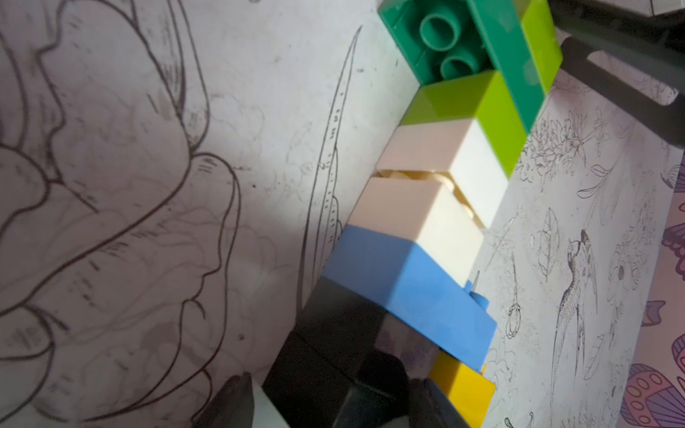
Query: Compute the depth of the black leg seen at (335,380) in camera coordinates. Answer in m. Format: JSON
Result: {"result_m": 0.09}
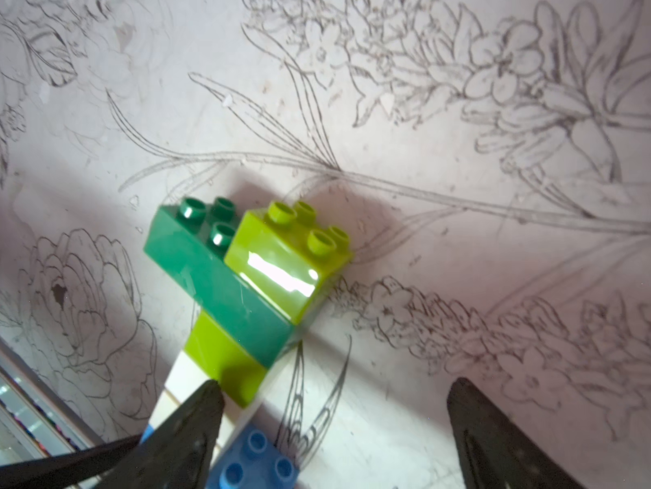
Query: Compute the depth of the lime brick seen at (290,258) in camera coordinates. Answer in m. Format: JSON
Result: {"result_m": 0.08}
